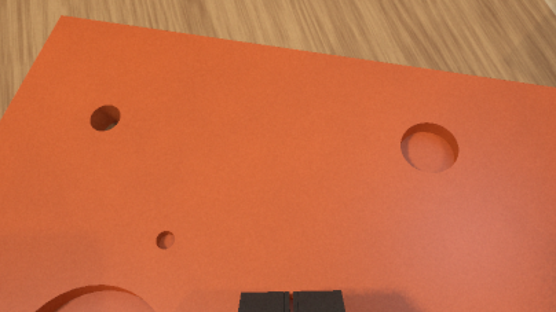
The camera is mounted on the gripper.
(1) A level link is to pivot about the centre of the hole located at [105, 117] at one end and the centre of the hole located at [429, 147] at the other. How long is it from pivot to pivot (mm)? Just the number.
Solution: 116
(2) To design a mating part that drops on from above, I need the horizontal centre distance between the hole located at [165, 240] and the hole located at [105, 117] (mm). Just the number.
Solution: 54
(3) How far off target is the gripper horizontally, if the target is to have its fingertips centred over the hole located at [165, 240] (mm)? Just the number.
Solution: 53
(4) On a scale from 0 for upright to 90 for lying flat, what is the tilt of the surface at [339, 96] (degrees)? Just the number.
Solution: 90
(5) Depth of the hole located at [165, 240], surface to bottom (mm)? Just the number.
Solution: 4
